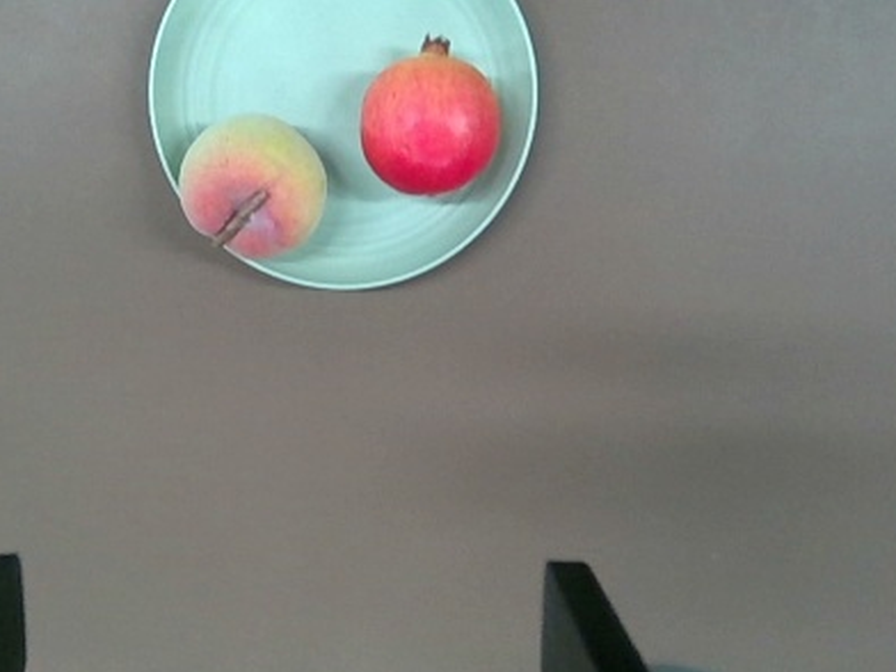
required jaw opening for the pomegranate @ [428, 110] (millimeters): 77
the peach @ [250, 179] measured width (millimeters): 80
